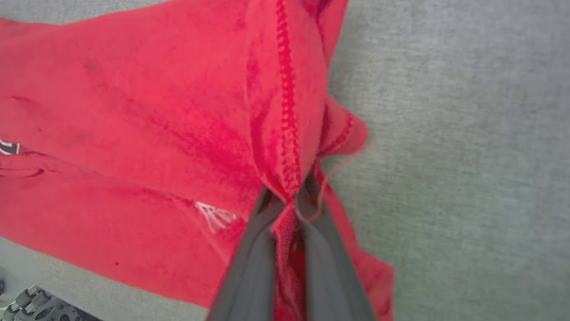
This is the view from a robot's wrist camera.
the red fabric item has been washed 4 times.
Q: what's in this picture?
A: a gripper is holding a bunched-up piece of red fabric, probably clothing, over a plain grey surface.
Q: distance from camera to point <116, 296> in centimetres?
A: About 16.1 cm
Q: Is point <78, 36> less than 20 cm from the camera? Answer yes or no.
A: Yes
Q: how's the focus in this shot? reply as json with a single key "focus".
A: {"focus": "soft and a bit blurry"}
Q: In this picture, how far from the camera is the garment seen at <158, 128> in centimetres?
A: About 13.8 cm
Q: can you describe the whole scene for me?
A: a red piece of cloth with visible stitching is spread and bunched across a grey surface, with dark gripper fingers pinching part of it near the bottom. there's a small white mark on the fabric, and some dark mechanical-looking parts show in the bottom left corner.
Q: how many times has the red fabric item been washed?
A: it's been washed 4 times.
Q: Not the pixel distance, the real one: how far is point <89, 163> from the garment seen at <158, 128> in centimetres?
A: About 4.7 cm
